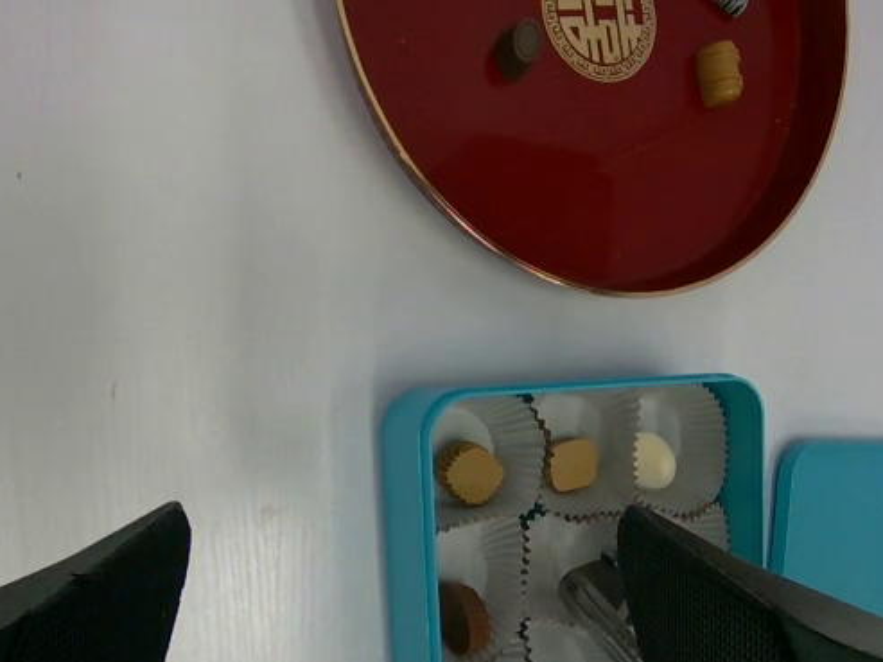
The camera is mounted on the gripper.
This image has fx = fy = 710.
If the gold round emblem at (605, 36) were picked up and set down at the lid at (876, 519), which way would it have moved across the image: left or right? right
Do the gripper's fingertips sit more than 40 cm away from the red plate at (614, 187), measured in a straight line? nope
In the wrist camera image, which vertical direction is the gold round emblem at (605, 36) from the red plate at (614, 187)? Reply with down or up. up
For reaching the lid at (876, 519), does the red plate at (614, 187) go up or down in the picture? down
